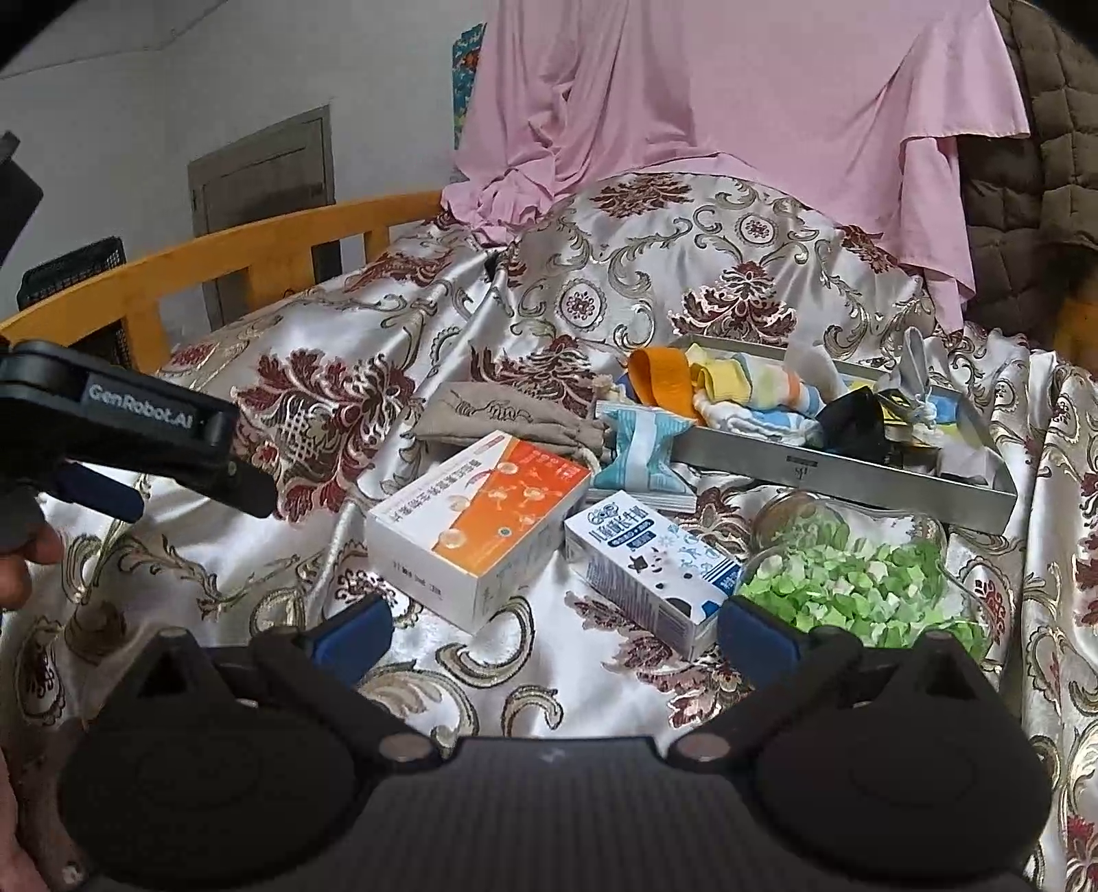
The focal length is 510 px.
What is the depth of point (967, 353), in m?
0.547
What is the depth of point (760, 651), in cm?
10.4
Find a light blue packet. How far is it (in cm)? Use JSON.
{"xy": [642, 447], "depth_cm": 33.4}
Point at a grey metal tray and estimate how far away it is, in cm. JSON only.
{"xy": [858, 473], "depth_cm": 32.6}
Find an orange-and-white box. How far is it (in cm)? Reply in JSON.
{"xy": [480, 528], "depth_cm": 26.8}
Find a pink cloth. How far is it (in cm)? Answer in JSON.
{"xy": [720, 103], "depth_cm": 82.3}
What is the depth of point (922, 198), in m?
0.558
